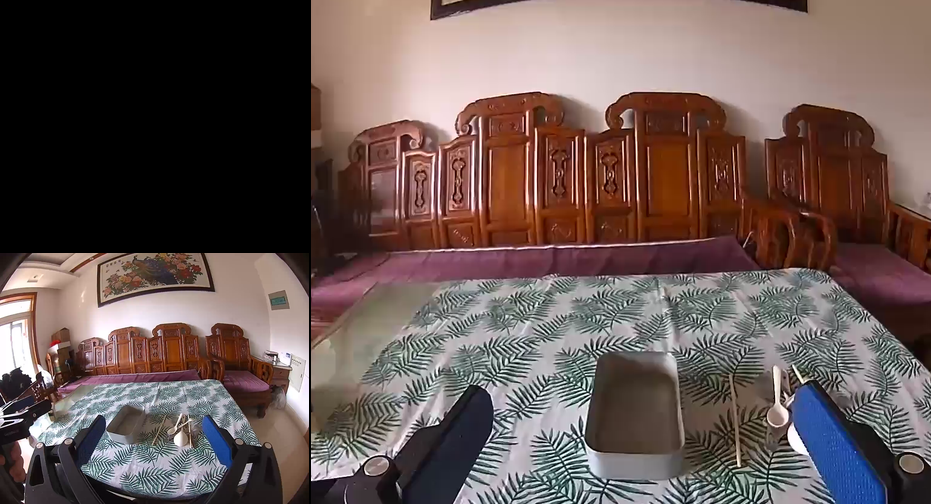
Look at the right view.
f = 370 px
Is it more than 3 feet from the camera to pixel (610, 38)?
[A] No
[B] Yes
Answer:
B
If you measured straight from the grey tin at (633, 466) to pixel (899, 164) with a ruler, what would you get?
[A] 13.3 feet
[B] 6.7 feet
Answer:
B
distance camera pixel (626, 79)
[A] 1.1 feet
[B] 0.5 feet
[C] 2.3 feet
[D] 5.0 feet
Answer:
D
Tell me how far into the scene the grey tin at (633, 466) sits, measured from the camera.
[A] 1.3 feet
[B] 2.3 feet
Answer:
A
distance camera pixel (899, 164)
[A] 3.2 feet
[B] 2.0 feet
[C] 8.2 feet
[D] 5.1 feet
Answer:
D
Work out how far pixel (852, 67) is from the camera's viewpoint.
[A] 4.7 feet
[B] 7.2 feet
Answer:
A
